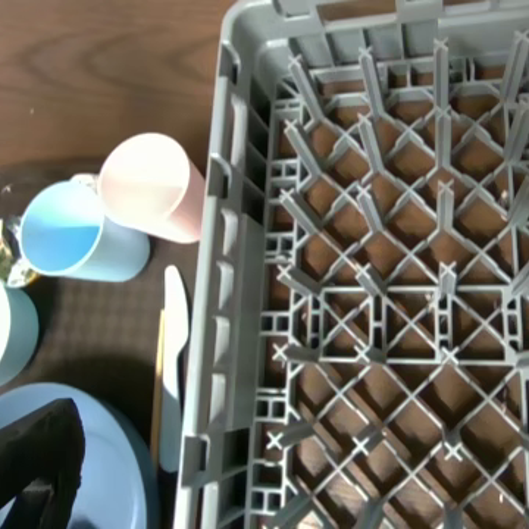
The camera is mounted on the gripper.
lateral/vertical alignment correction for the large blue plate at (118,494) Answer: 176 mm to the left; 266 mm down.
